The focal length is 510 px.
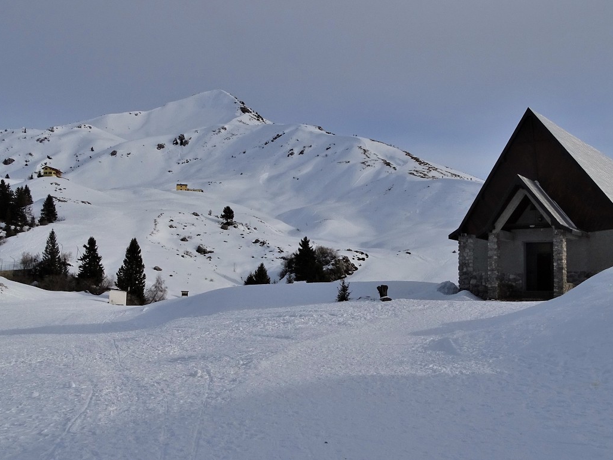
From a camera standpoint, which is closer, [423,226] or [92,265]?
[92,265]

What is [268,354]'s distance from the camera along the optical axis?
10.9 m

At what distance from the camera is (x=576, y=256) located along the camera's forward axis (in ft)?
65.4

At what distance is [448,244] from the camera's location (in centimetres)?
6548

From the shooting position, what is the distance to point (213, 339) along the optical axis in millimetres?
13543

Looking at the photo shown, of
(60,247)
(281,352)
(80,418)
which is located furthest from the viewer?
(60,247)

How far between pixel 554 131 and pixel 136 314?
1973 centimetres

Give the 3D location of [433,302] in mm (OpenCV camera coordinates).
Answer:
(4381, 2505, 17633)

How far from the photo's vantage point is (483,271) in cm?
2155

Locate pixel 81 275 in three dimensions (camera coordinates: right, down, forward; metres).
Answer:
(-18.47, 3.73, 42.04)

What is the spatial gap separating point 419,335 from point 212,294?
14.1m

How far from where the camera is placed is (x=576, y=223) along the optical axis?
2003 centimetres

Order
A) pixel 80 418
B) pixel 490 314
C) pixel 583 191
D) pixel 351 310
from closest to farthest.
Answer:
pixel 80 418 < pixel 490 314 < pixel 351 310 < pixel 583 191

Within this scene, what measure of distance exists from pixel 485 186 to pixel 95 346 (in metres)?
17.1

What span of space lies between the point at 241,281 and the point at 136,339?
37670mm

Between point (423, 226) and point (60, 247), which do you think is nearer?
point (60, 247)

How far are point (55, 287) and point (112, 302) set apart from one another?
37.7 ft

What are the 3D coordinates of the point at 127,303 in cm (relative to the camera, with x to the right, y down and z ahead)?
(-1275, 524, 3643)

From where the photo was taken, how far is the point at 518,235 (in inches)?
830

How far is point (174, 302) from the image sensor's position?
80.2ft

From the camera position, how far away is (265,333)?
14.1 m

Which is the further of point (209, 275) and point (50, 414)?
point (209, 275)

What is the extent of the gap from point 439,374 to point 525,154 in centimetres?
1656
